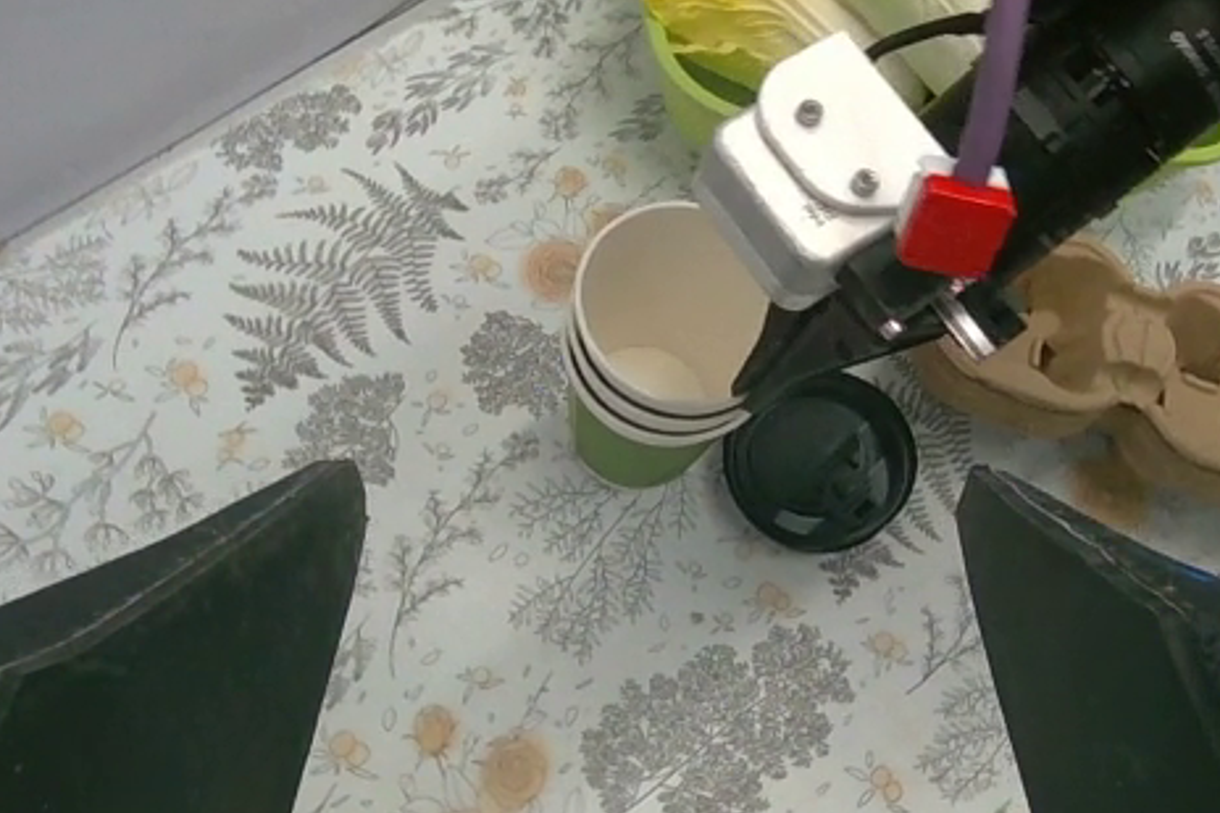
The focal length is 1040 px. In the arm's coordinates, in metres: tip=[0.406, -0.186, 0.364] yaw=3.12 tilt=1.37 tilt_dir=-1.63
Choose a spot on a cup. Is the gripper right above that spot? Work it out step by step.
Cup: at (671, 309)
Going straight down, the gripper lands at: (546, 769)
Offset right in the image ~ 0.038 m
Offset up in the image ~ 0.174 m
Image right, in the arm's axes = (cos(yaw), sin(yaw)) = (cos(3.12), sin(3.12)) = (-1.000, 0.022)
Image up, in the arm's axes = (-sin(yaw), cos(yaw)) = (-0.022, -1.000)
Move = offset right * image right + offset up * image up = 0.038 * (-1.000, 0.022) + 0.174 * (-0.022, -1.000) = (-0.042, -0.173) m
Target = tip + move = (0.406, -0.186) + (-0.042, -0.173) = (0.364, -0.359) m
Distance to move = sqrt((-0.042)**2 + (-0.173)**2) = 0.178 m
Lined up (within 0.02 m)? 0.178 >= 0.02, so no
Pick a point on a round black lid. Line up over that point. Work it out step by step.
Round black lid: at (824, 467)
Going straight down, the gripper lands at: (546, 769)
Offset right in the image ~ 0.128 m
Offset up in the image ~ 0.142 m
Image right, in the arm's axes = (cos(yaw), sin(yaw)) = (cos(3.12), sin(3.12)) = (-1.000, 0.022)
Image up, in the arm's axes = (-sin(yaw), cos(yaw)) = (-0.022, -1.000)
Move = offset right * image right + offset up * image up = 0.128 * (-1.000, 0.022) + 0.142 * (-0.022, -1.000) = (-0.131, -0.139) m
Target = tip + move = (0.406, -0.186) + (-0.131, -0.139) = (0.275, -0.325) m
Distance to move = sqrt((-0.131)**2 + (-0.139)**2) = 0.191 m
Already lined up (within 0.02 m)? 0.191 >= 0.02, so no
